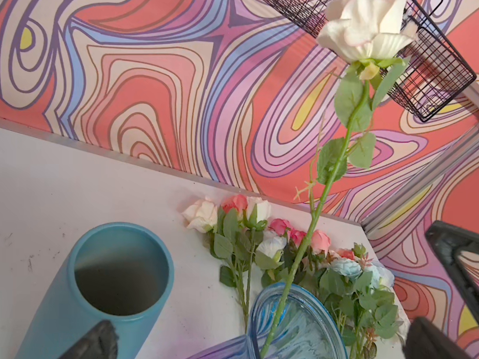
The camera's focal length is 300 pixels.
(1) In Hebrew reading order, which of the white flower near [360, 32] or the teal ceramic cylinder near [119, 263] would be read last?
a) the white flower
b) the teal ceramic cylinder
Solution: b)
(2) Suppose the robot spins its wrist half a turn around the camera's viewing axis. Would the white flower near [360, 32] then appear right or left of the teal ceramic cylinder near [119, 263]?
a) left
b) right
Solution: a)
